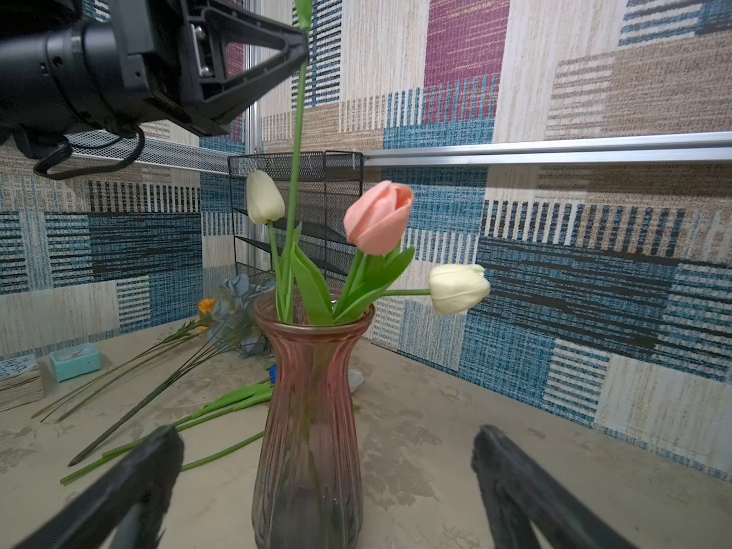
[request] Which side would I find the pink tulip at column 375, row 220 on relative to my fingers, left or right?
[reply] right
[request] How far does the white tulip at column 458, row 282 sit to either side of the jaws?
[reply] right by 9.6 cm
[request] tcp to the pink tulip at column 375, row 220 along the approach axis, how far
[reply] 9.9 cm
[request] In this camera frame, is the pink tulip at column 375, row 220 above or below where the gripper is pointing, i.e. should it move up or down?
[reply] up
[request] How far in front of the end effector tip, along its axis, is the white tulip at column 458, row 282?
[reply] 13.1 cm
